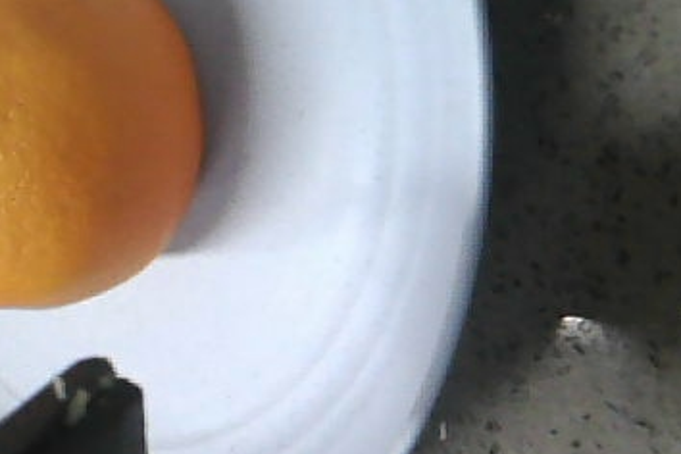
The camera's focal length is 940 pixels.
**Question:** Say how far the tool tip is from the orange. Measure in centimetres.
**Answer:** 8.9

